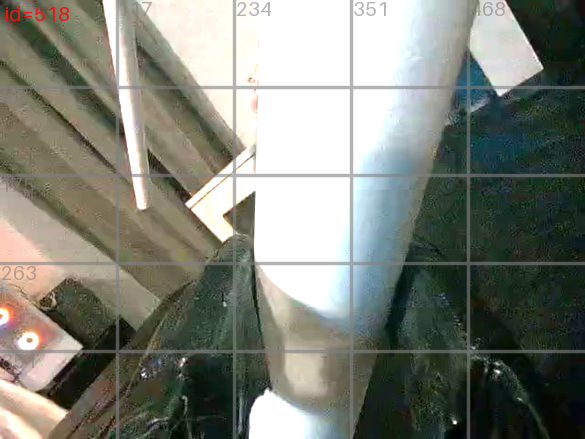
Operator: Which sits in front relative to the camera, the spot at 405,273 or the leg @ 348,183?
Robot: the leg @ 348,183
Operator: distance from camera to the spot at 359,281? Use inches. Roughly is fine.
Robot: 3 inches
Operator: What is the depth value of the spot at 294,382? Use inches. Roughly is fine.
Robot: 4 inches
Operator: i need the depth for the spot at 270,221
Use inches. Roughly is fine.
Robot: 3 inches
